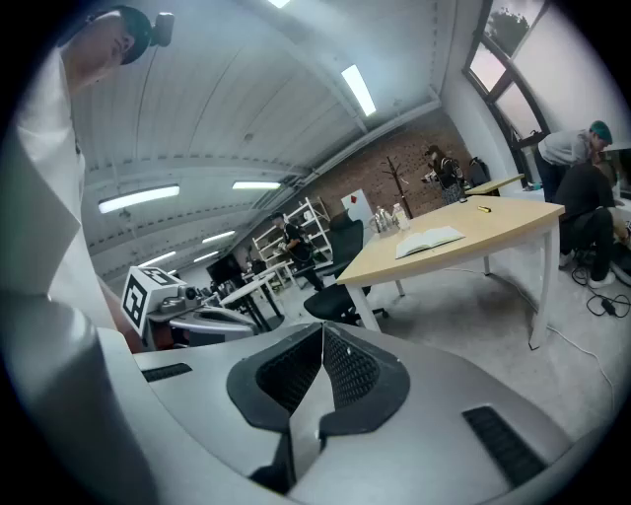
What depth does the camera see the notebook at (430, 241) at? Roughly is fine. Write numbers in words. fifty-three centimetres
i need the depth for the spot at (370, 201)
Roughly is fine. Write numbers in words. three hundred fifty-five centimetres
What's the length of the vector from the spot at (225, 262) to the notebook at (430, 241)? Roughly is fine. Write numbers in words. four hundred ninety centimetres
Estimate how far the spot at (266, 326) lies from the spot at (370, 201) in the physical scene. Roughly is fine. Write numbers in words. three hundred fifty-one centimetres
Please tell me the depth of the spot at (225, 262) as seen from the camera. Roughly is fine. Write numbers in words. four hundred seven centimetres
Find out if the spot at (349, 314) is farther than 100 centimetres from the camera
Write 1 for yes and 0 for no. 1
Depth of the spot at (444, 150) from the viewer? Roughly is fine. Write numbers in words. two hundred thirty-eight centimetres
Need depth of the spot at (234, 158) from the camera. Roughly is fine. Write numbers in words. two hundred twenty-four centimetres
